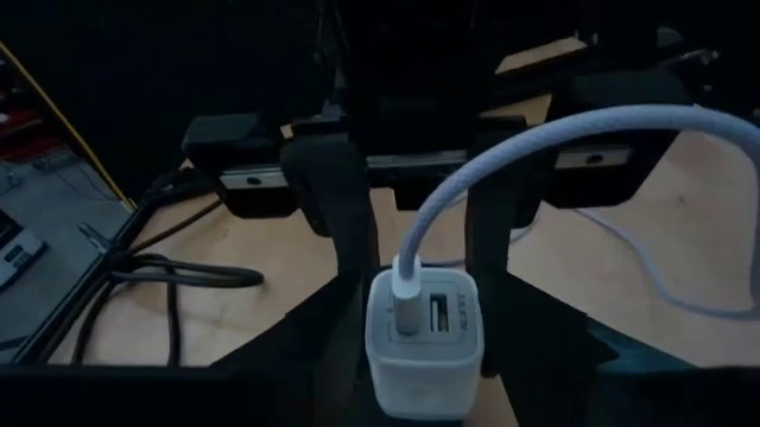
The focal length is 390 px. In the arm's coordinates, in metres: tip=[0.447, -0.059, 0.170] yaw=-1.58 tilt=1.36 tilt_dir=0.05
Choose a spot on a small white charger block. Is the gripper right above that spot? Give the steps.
Small white charger block: at (425, 362)
Going straight down, the gripper lands at: (421, 293)
Offset right in the image ≈ -0.003 m
Offset up in the image ≈ -0.018 m
Image right, in the arm's axes = (cos(yaw), sin(yaw)) = (cos(-1.58), sin(-1.58)) = (-0.009, -1.000)
Image up, in the arm's axes = (-sin(yaw), cos(yaw)) = (1.000, -0.009)
Move = offset right · image right + offset up · image up = -0.003 · (-0.009, -1.000) + (-0.018) · (1.000, -0.009) = (-0.018, 0.003) m
Goal = tip + move = (0.447, -0.059) + (-0.018, 0.003) = (0.429, -0.056) m
Distance to move = √((-0.018)² + 0.003²) = 0.018 m
Lined up (within 0.02 m)? 0.018 < 0.02, so yes
